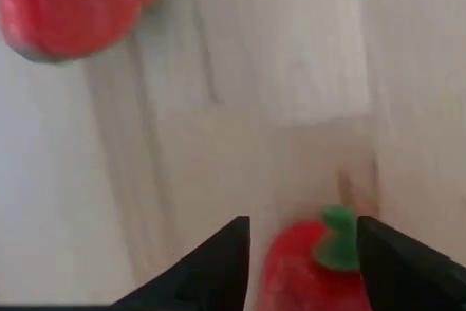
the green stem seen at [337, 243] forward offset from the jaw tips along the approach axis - 1.5 centimeters.
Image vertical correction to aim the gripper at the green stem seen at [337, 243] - Down.
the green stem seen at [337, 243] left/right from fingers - 1.3 centimeters to the right.
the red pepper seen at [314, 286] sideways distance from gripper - 0.3 centimeters to the right.
